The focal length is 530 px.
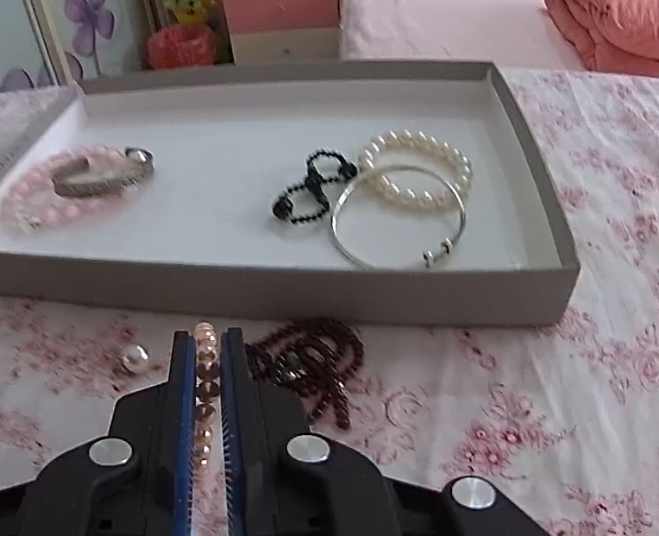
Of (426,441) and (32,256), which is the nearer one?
(426,441)

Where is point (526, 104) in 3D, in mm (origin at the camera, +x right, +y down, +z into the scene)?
(152, -115, 367)

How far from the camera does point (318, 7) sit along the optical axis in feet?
5.848

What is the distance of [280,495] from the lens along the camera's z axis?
0.076 metres

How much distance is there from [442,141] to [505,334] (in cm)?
15.3

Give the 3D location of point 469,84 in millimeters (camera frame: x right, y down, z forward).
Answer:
(104, -125, 353)

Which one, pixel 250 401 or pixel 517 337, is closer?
pixel 250 401

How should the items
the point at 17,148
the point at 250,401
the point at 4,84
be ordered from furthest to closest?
the point at 4,84 > the point at 17,148 > the point at 250,401

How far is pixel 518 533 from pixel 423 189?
0.240m

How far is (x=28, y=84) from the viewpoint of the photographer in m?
1.329

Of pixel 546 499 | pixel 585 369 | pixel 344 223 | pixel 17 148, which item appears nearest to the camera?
pixel 546 499

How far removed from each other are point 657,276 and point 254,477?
243 millimetres

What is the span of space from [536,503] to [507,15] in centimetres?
148.0

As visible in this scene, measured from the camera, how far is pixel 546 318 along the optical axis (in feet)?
0.711

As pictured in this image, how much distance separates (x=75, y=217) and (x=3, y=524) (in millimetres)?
257

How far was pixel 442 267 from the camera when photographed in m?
0.250

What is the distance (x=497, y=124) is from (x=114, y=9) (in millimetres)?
1947

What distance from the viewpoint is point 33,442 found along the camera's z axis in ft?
0.611

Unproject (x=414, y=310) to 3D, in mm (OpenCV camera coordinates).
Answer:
(35, 17, 217)

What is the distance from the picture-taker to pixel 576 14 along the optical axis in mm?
1187

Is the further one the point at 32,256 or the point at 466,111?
the point at 466,111

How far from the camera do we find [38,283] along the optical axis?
0.765ft

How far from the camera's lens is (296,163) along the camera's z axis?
0.319 meters
